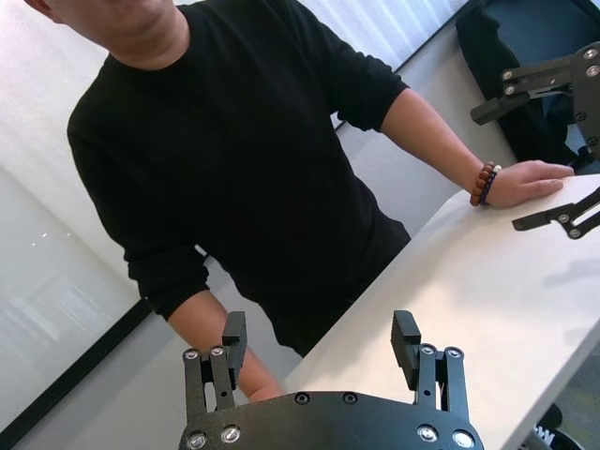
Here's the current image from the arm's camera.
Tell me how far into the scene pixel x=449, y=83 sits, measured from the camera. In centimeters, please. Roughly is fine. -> around 164 centimeters
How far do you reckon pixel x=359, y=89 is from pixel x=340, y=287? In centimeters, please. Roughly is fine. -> around 38 centimeters
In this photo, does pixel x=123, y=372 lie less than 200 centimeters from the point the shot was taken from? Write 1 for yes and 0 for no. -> 1
